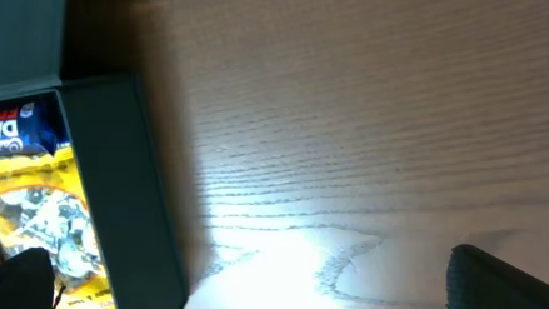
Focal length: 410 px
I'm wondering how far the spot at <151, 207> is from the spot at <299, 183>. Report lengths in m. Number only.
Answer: 0.104
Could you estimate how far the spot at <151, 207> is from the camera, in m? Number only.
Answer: 0.280
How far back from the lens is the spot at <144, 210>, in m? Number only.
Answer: 0.270
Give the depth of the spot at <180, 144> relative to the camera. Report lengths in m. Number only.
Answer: 0.285
